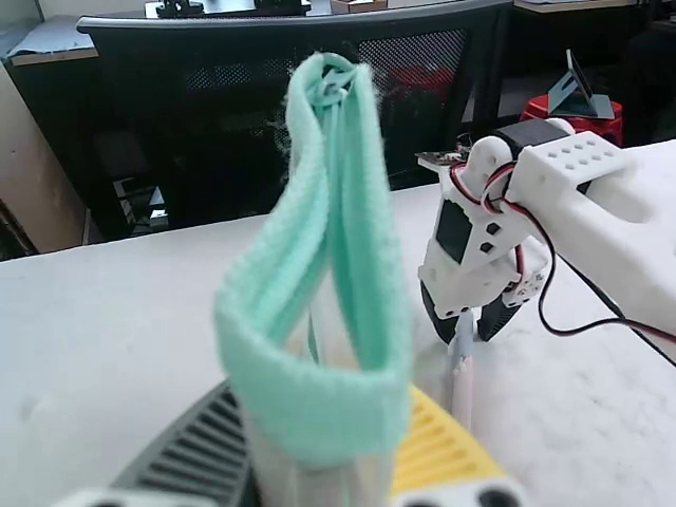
**What distance separates the pen seen at (459, 375) from the camera?**
13.2 in

**What is the direct line distance between the pen seen at (459, 375) and the point at (587, 350)?**
3.9 in

**Compute the depth of the point at (187, 39) in camera coordinates.**
17.9 in

**Work out how far the point at (34, 154) is from the camera's viewpoint.**
42.4 in

